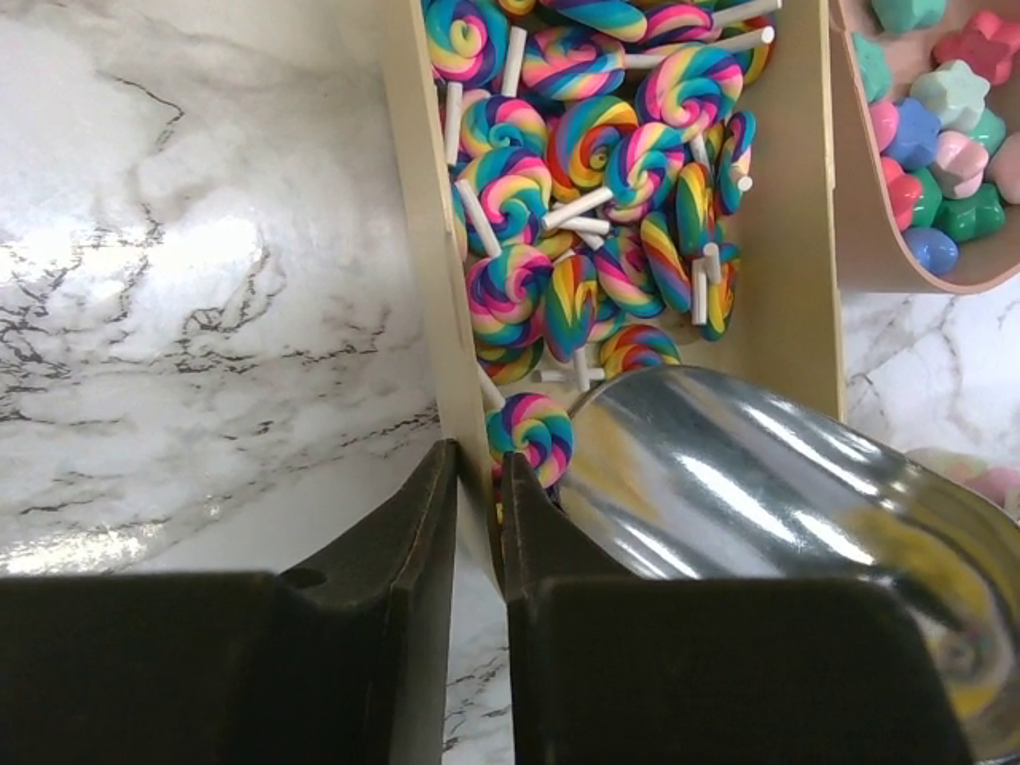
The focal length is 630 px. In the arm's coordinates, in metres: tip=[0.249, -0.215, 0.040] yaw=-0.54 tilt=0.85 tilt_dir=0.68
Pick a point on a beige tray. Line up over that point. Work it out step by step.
Beige tray: pixel (781, 343)
Going straight down, the gripper lands at: (456, 449)
Offset right in the image ≈ 0.086 m
Offset up in the image ≈ 0.029 m
Image right, in the arm's axes = (cos(yaw), sin(yaw)) = (cos(-0.54), sin(-0.54)) = (0.858, -0.514)
Image up, in the arm's axes = (-sin(yaw), cos(yaw)) = (0.514, 0.858)
Move = offset right · image right + offset up · image up = 0.086 · (0.858, -0.514) + 0.029 · (0.514, 0.858) = (0.089, -0.019) m
Target = tip + move = (0.249, -0.215) + (0.089, -0.019) = (0.338, -0.234) m
Length of the move = √(0.089² + (-0.019)²) = 0.091 m
Lined up to begin with (within 0.02 m)? 0.091 ≥ 0.02, so no
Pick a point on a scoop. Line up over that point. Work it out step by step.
Scoop: pixel (703, 477)
Going straight down, the gripper lands at: (456, 449)
Offset right in the image ≈ 0.046 m
Offset up in the image ≈ -0.001 m
Image right, in the arm's axes = (cos(yaw), sin(yaw)) = (cos(-0.54), sin(-0.54)) = (0.858, -0.514)
Image up, in the arm's axes = (-sin(yaw), cos(yaw)) = (0.514, 0.858)
Move = offset right · image right + offset up · image up = 0.046 · (0.858, -0.514) + (-0.001) · (0.514, 0.858) = (0.039, -0.025) m
Target = tip + move = (0.249, -0.215) + (0.039, -0.025) = (0.288, -0.240) m
Length of the move = √(0.039² + (-0.025)²) = 0.046 m
Lined up to begin with (within 0.02 m)? 0.046 ≥ 0.02, so no
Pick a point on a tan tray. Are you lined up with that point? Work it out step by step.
Tan tray: pixel (877, 262)
Going straight down, the gripper lands at: (456, 449)
Offset right in the image ≈ 0.120 m
Offset up in the image ≈ 0.053 m
Image right, in the arm's axes = (cos(yaw), sin(yaw)) = (cos(-0.54), sin(-0.54)) = (0.858, -0.514)
Image up, in the arm's axes = (-sin(yaw), cos(yaw)) = (0.514, 0.858)
Move = offset right · image right + offset up · image up = 0.120 · (0.858, -0.514) + 0.053 · (0.514, 0.858) = (0.130, -0.016) m
Target = tip + move = (0.249, -0.215) + (0.130, -0.016) = (0.379, -0.231) m
Length of the move = √(0.130² + (-0.016)²) = 0.131 m
Lined up (within 0.02 m)? 0.131 ≥ 0.02, so no
